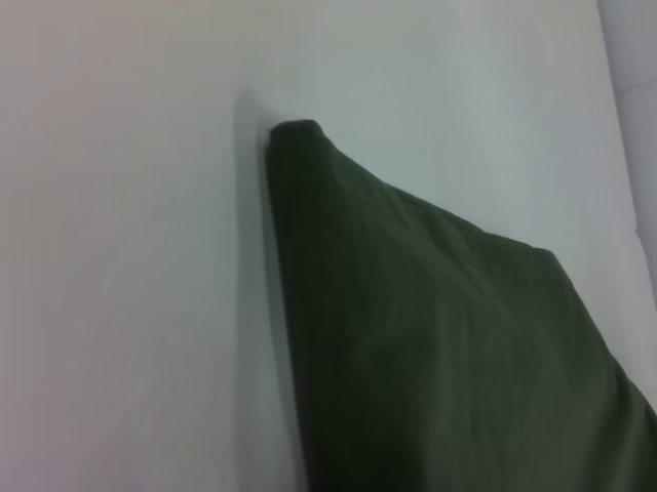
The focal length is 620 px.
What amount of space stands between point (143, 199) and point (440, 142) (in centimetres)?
19.7

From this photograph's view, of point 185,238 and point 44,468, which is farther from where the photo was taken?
point 185,238

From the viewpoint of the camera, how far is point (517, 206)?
39.6 centimetres

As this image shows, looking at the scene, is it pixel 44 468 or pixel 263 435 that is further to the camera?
pixel 263 435

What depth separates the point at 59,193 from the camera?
0.140m

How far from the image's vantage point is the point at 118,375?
142 millimetres

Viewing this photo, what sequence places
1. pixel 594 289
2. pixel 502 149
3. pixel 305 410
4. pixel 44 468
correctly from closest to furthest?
pixel 44 468, pixel 305 410, pixel 502 149, pixel 594 289

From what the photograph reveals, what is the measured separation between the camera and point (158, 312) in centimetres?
15.5

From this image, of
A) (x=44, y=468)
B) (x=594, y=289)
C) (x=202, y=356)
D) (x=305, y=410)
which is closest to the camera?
(x=44, y=468)

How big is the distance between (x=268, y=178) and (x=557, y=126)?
1.288ft

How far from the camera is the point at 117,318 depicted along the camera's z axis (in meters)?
0.145

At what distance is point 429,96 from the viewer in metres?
0.320

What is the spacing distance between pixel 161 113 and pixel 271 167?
1.69 inches

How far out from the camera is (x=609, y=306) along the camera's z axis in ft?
1.743

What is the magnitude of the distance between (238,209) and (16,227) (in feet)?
0.223

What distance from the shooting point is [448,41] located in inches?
14.07

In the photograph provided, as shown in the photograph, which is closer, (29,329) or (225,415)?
(29,329)

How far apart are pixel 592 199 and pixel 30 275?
0.539 m

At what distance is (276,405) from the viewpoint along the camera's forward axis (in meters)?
0.181

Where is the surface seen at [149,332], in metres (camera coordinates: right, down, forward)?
(-0.041, 0.020, 0.151)

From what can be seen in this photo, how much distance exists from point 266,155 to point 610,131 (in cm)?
61.6

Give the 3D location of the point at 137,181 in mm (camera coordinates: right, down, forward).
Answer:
(-47, -17, 158)

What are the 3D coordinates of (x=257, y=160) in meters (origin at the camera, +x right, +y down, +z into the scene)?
(-0.021, -0.028, 0.199)
